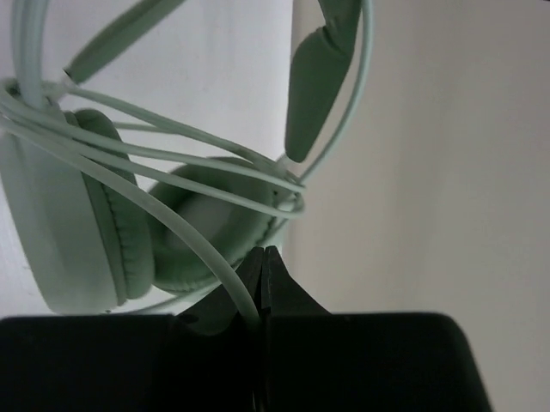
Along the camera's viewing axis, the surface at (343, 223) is 66.3 centimeters out.
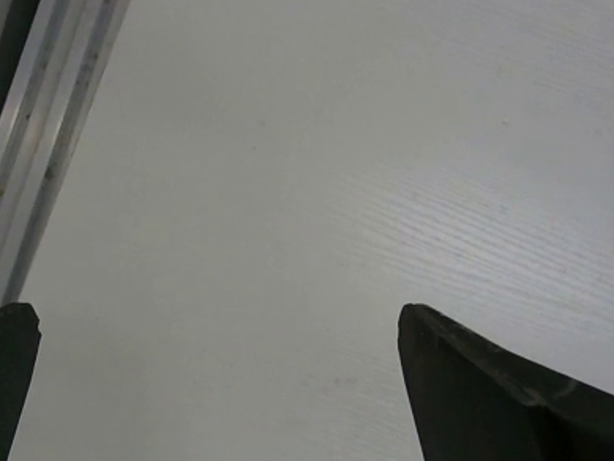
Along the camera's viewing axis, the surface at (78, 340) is 35.8 centimeters out.
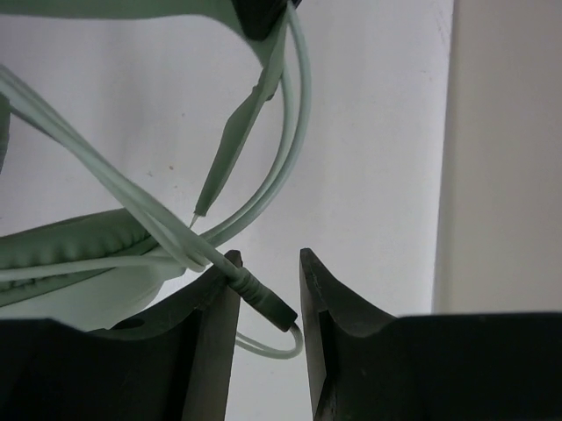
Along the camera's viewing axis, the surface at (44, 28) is 37.6 centimeters out.
